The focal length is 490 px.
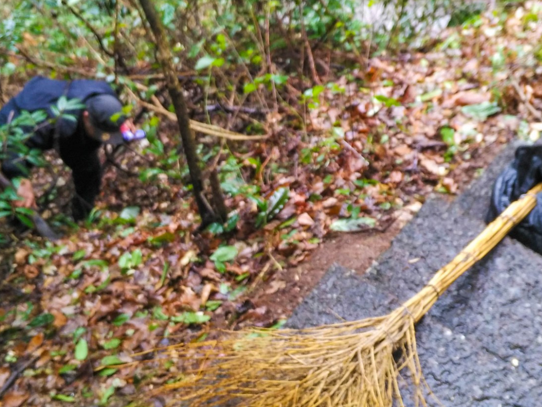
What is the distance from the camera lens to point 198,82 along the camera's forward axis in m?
4.35

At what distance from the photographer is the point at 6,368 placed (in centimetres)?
306

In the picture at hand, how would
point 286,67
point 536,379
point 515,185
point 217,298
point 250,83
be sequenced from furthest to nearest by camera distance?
point 286,67, point 250,83, point 217,298, point 515,185, point 536,379

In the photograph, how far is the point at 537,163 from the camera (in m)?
2.38

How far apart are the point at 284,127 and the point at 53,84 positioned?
6.14ft

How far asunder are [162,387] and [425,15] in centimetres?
418

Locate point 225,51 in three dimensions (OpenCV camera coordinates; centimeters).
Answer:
(-43, -145, 462)

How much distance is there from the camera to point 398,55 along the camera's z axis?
449 cm

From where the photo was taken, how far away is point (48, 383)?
114 inches

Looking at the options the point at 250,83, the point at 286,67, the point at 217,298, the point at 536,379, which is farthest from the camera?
the point at 286,67

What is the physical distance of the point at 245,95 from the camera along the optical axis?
4.17 metres

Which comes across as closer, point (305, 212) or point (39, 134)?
point (305, 212)

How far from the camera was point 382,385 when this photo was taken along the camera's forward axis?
174cm

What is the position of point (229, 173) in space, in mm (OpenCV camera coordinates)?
(-305, -230, 3673)

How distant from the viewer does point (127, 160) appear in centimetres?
500

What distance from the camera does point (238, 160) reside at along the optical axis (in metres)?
3.80

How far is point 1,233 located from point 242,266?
2049 millimetres

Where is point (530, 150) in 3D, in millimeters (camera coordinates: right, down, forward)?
(1367, -278, 2448)

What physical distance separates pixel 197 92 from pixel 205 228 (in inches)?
66.1

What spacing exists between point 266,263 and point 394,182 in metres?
0.97

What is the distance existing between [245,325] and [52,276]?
1.88m

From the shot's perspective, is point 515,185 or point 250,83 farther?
point 250,83
